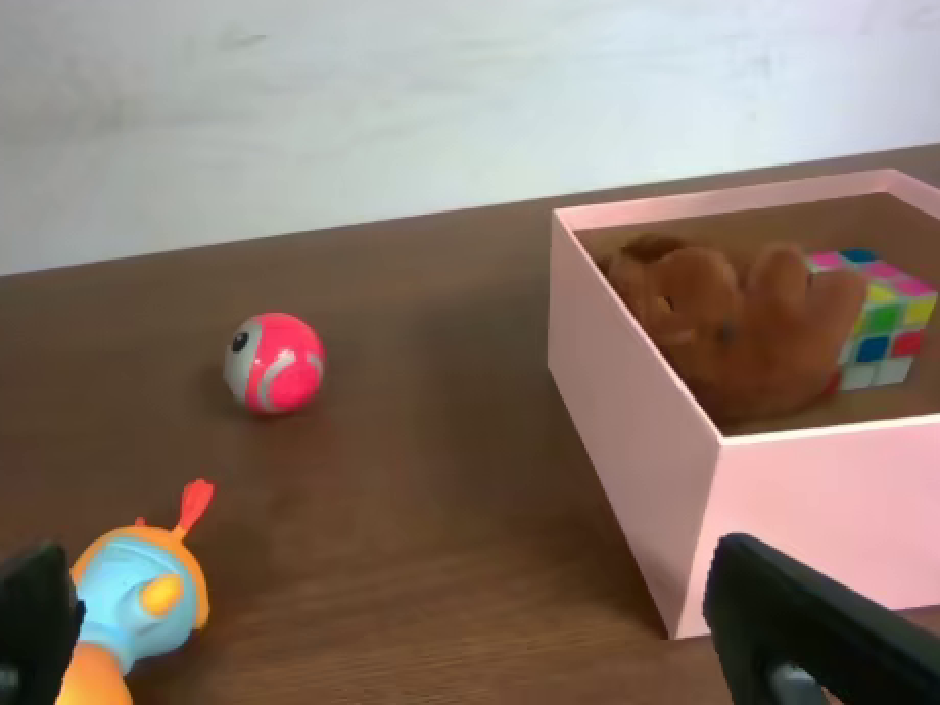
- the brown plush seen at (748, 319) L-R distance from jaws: Right: 17 cm
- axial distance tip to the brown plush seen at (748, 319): 22 cm
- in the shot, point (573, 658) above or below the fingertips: Below
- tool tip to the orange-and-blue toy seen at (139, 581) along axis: 11 cm
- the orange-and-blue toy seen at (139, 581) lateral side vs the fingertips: Left
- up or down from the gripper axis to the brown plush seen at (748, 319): Down
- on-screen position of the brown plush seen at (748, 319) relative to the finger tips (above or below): Above
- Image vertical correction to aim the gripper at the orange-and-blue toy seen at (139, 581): Down
